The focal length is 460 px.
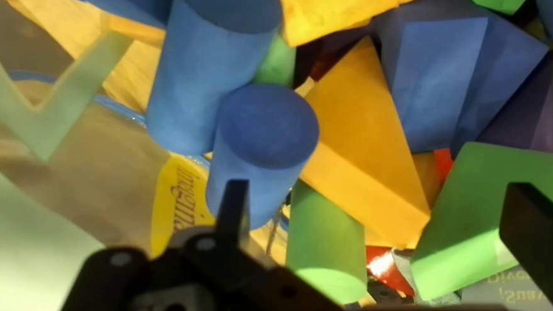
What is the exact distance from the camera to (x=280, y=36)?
189 mm

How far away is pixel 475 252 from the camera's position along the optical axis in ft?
0.660

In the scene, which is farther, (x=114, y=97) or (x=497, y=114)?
(x=114, y=97)

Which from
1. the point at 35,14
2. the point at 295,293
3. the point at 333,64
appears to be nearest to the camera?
the point at 295,293

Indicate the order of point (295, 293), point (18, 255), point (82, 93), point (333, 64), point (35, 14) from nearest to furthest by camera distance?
point (295, 293), point (18, 255), point (82, 93), point (333, 64), point (35, 14)

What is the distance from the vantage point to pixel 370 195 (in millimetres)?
194

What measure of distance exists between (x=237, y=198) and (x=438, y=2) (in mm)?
130

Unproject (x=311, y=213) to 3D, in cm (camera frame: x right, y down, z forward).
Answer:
(1.6, 2.7, 21.4)

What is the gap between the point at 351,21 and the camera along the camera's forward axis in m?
0.190

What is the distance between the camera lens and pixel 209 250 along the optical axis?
0.365ft

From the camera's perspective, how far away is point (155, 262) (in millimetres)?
114

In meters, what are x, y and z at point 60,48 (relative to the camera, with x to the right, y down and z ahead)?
(-0.178, -0.089, 0.388)

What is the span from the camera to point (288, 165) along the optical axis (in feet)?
0.561

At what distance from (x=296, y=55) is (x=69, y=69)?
0.320ft

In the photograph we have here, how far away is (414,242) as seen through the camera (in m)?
0.205

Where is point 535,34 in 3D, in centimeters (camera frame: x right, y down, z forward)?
(14.4, -6.7, 25.2)

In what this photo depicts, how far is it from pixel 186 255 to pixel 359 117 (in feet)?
0.378

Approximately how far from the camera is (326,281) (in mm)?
201

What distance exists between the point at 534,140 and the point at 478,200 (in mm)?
50

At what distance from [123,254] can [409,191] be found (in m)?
0.122

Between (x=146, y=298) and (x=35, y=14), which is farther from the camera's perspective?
(x=35, y=14)

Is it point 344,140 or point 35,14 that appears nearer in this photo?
point 344,140

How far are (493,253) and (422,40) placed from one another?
0.099m
